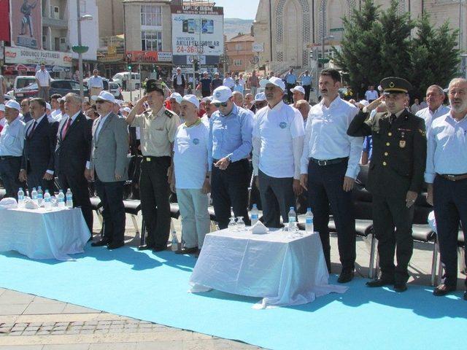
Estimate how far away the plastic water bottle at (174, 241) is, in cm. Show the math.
Opposite edges: (174, 231), (174, 251)
Real span ≈ 25.9 cm
Span in pixels = 251 - 231 = 20 px
Focal length ≈ 650 px
Depth = focal length · real span / span in pixels = 650 · 25.9 / 20 = 841.8 cm
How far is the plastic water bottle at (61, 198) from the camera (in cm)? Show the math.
Opposite edges: (60, 189), (61, 207)
Real span ≈ 22.9 cm
Span in pixels = √((61 - 60)² + (207 - 189)²) = 18 px
Depth = focal length · real span / span in pixels = 650 · 22.9 / 18 = 826.9 cm
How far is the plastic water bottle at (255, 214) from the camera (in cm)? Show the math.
Opposite edges: (254, 203), (254, 224)
Real span ≈ 21.1 cm
Span in pixels = 224 - 203 = 21 px
Depth = focal length · real span / span in pixels = 650 · 21.1 / 21 = 653.1 cm
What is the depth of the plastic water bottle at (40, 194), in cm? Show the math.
Opposite edges: (40, 186), (40, 206)
Real span ≈ 26.3 cm
Span in pixels = 206 - 186 = 20 px
Depth = focal length · real span / span in pixels = 650 · 26.3 / 20 = 854.8 cm
